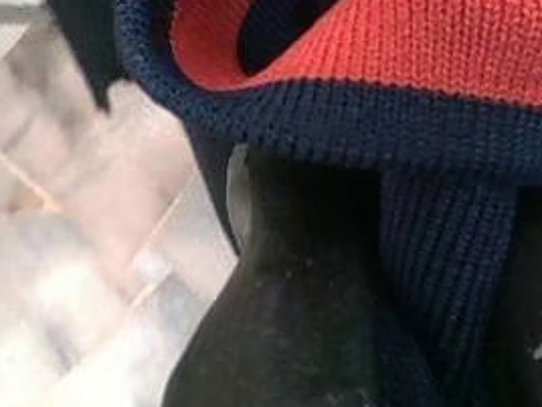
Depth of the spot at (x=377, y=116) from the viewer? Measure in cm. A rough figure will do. 6 cm
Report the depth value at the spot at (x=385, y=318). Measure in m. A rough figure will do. 0.06 m
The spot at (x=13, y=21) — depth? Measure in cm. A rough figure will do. 89 cm
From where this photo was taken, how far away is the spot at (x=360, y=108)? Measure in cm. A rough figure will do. 6 cm
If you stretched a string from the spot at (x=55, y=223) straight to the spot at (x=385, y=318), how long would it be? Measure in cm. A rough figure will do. 87 cm
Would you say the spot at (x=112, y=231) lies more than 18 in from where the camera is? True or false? true
